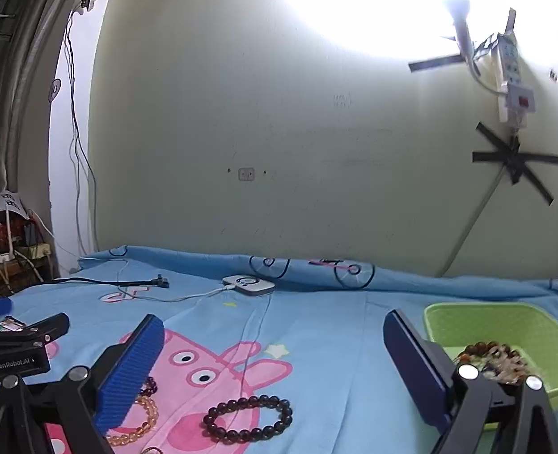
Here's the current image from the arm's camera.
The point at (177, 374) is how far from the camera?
24.1cm

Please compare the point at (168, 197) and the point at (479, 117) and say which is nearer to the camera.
the point at (479, 117)

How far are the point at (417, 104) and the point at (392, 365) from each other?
40.0cm

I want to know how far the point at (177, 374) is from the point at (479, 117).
57.8cm

